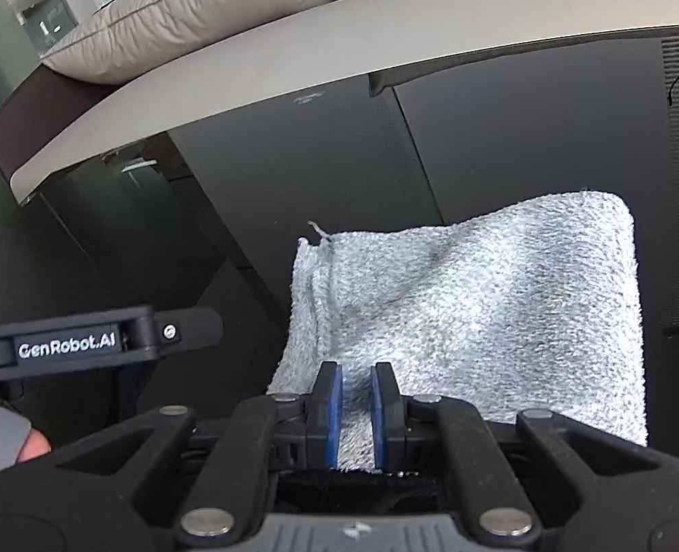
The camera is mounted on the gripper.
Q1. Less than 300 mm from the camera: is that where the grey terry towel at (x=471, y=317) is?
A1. yes

